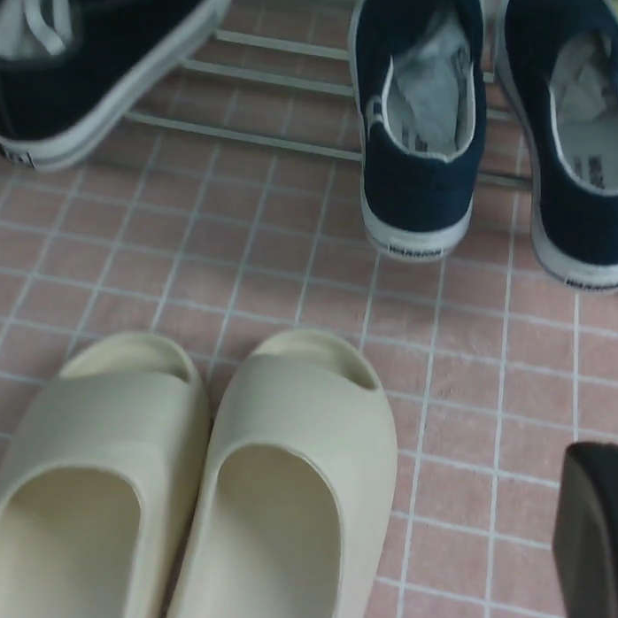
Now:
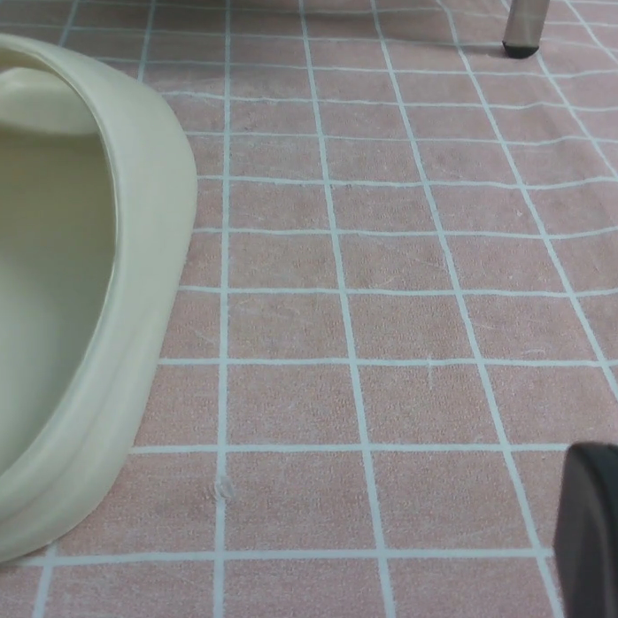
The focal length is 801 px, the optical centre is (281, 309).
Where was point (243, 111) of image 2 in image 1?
[442, 370]
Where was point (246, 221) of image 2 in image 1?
[427, 509]
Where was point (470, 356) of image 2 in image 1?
out of view
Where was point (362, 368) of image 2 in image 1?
out of view
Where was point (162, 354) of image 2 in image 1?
out of view
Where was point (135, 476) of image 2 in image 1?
out of view
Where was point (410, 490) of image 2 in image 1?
out of view
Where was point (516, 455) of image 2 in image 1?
out of view
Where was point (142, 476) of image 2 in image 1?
out of view
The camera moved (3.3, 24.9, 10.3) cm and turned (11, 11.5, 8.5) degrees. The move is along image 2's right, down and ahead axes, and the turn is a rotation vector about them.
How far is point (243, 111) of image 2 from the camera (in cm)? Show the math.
Match in image 1: (442, 370)
Lens distortion: small
Corrected for the turn = (442, 370) rotated by (-11, -11.5, -8.5) degrees = (300, 513)
Disparity in y = 513 − 111 = 402 px
Pixels from centre = 513 − 309 = 204 px
Depth = (focal length × move down − pixels from centre × move ahead) ÷ disparity = (801 × 24.9 − 204 × 10.3) ÷ 402 = (19944.9 − 2101.2) ÷ 402 = 17843.7 ÷ 402 = 44.4 cm
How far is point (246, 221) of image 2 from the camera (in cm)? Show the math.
Match in image 1: (427, 509)
Lens distortion: small
Corrected for the turn = (427, 509) rotated by (-11, -11.5, -8.5) degrees = (310, 663)
Disparity in y = 663 − 221 = 442 px
Pixels from centre = 663 − 309 = 354 px
Depth = (focal length × move down − pixels from centre × move ahead) ÷ disparity = (801 × 24.9 − 354 × 10.3) ÷ 442 = (19944.9 − 3646.2) ÷ 442 = 16298.7 ÷ 442 = 36.9 cm
